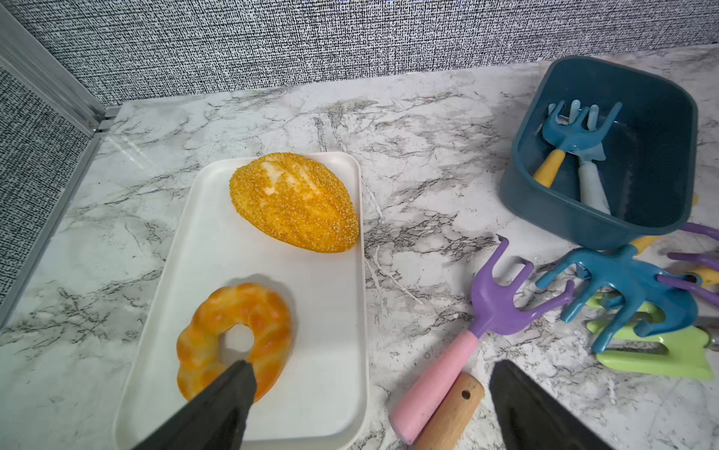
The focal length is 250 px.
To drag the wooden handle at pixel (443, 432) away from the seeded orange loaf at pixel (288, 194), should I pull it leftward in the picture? No
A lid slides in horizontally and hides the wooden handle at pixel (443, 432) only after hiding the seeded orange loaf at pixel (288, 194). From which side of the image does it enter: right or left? Left
